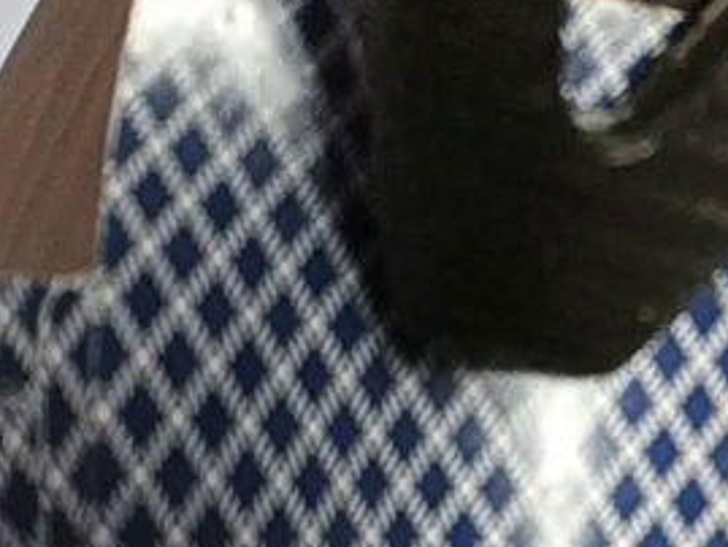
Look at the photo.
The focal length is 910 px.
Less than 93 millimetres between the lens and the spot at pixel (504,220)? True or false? true
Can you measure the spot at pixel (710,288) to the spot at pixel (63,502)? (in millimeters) ~40 millimetres
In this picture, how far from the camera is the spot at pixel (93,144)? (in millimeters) ~440 millimetres
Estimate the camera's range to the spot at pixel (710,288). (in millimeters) ~51 millimetres
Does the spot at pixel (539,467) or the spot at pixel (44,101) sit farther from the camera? the spot at pixel (44,101)
